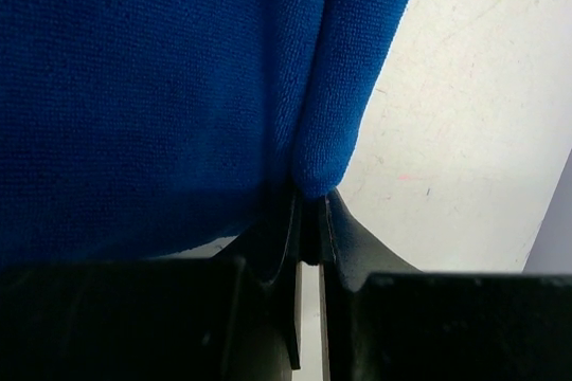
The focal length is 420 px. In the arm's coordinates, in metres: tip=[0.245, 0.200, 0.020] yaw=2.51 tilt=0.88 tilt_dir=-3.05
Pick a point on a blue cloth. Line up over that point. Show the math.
Blue cloth: at (180, 39)
Spot straight below the gripper: (291, 181)
Error right in the picture ≈ -0.042 m
Error up in the picture ≈ 0.055 m
Picture right, in the arm's axes = (cos(yaw), sin(yaw)) = (cos(2.51), sin(2.51)) = (-0.807, 0.590)
Picture up, in the arm's axes = (-sin(yaw), cos(yaw)) = (-0.590, -0.807)
Move = error right × picture right + error up × picture up = -0.042 × (-0.807, 0.590) + 0.055 × (-0.590, -0.807) = (0.001, -0.069) m
Target = tip + move = (0.245, 0.200) + (0.001, -0.069) = (0.246, 0.131) m
Distance to move = √(0.001² + (-0.069)²) = 0.069 m
Lined up before the move (within 0.02 m)? 0.069 ≥ 0.02, so no
